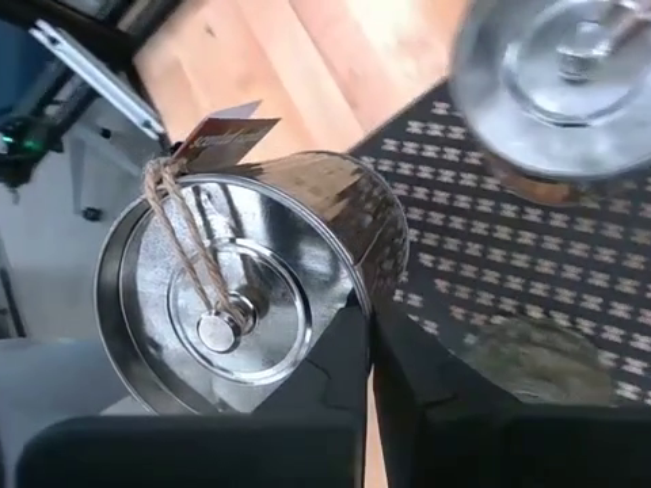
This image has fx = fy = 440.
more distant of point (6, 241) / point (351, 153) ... point (6, 241)
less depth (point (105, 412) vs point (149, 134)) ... point (149, 134)
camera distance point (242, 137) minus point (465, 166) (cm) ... -9
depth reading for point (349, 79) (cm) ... 41
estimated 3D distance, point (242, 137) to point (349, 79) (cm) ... 30
